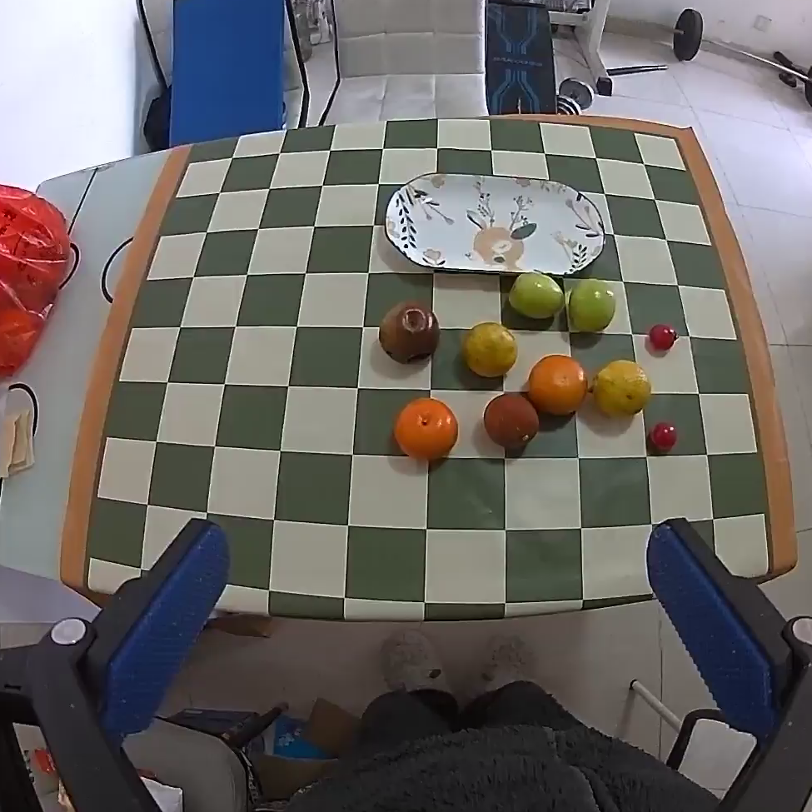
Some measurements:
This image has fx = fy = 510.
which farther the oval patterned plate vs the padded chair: the padded chair
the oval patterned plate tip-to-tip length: 284 millimeters
